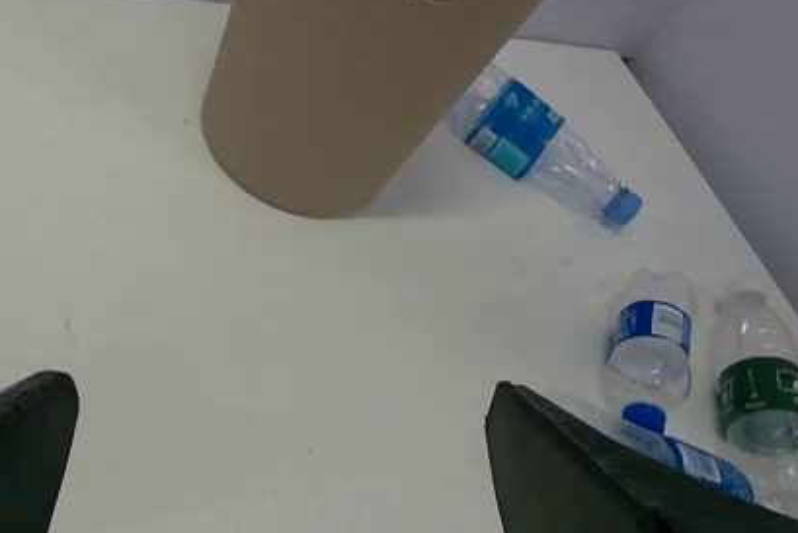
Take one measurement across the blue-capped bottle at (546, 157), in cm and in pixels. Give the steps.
Real size ≈ 6.2 cm
Edge pixels: (530, 180), (568, 128)
Size in the image = √((568 - 530)² + (180 - 128)²) = 64 px
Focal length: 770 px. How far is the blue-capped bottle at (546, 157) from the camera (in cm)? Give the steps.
Distance = focal length · real size / size in the image = 770 · 6.2 / 64 = 74.6 cm
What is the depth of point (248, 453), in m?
0.46
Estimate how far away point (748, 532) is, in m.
0.07
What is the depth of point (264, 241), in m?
0.55
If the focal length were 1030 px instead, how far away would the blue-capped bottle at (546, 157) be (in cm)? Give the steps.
Distance = focal length · real size / size in the image = 1030 · 6.2 / 64 = 99.8 cm
